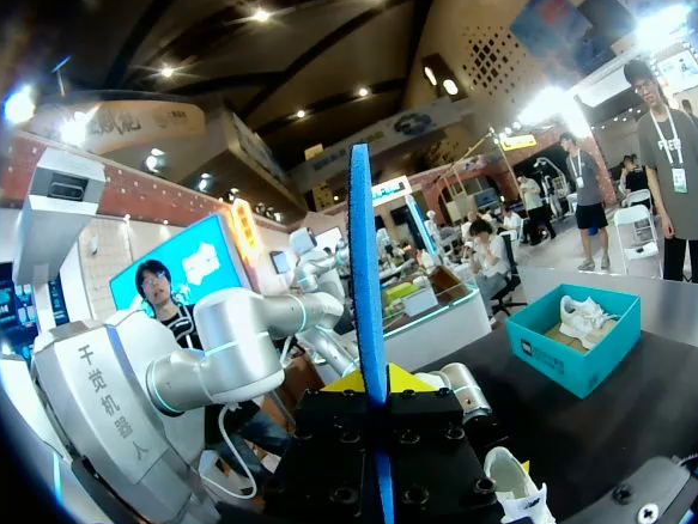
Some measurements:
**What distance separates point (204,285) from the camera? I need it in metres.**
1.34

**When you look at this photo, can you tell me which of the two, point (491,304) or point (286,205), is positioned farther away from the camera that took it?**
point (286,205)

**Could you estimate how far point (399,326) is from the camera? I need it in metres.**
1.44

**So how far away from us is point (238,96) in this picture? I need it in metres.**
4.10

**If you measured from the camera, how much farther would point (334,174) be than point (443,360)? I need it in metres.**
5.82

